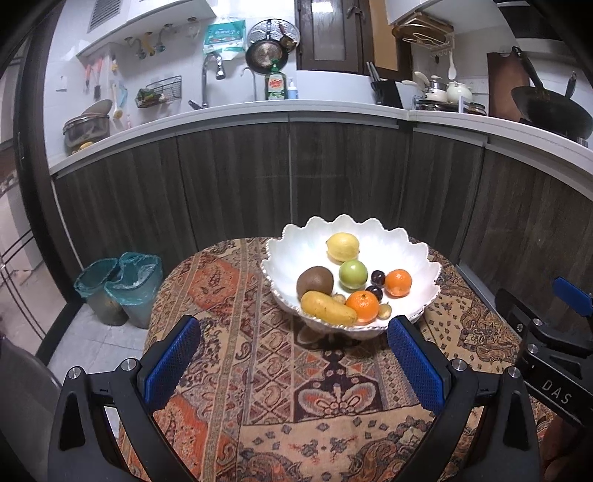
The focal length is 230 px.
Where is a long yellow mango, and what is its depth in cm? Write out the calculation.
Location: (328, 308)
Edges: (302, 297), (356, 320)
Apparent size = √((356 - 302)² + (320 - 297)²) = 59 px
True size ≈ 7.4 cm
Depth = focal length × true size / apparent size = 230 × 7.4 / 59 = 28.8 cm
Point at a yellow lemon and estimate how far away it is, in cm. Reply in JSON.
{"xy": [343, 247], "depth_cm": 39.7}
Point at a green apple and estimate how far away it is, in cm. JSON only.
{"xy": [353, 274], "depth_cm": 34.2}
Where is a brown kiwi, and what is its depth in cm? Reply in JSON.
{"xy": [315, 281], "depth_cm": 31.3}
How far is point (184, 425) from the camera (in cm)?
17.4
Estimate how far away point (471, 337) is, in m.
0.251
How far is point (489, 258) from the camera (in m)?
0.394
